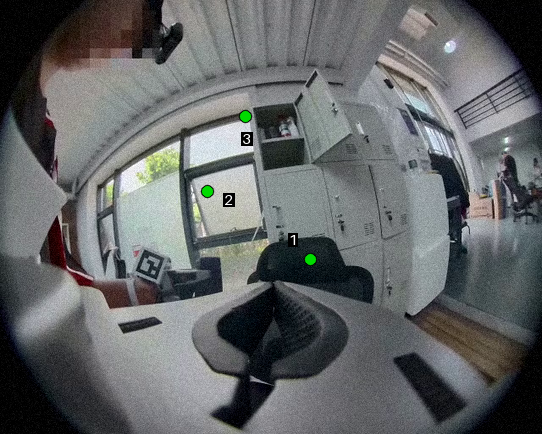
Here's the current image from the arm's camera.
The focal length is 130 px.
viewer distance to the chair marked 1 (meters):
0.46
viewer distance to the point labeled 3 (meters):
1.37
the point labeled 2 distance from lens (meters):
1.41
